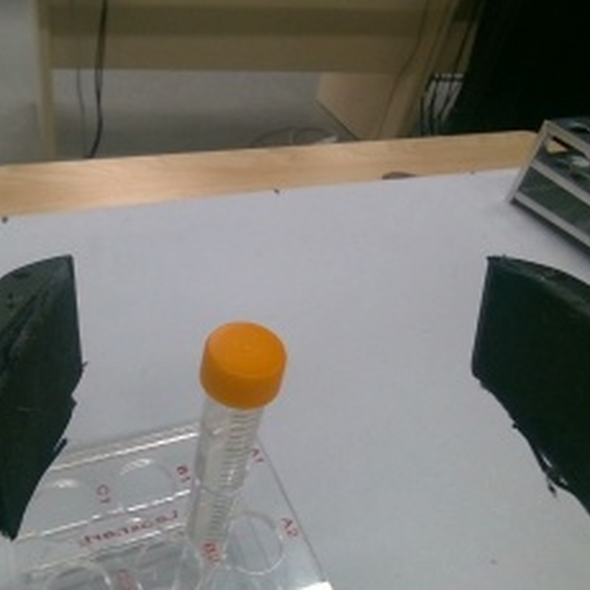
The true width of the orange cap at (x=244, y=360) is 19 millimeters.
The estimated depth of the orange cap at (x=244, y=360) from the camera is 137 millimeters.
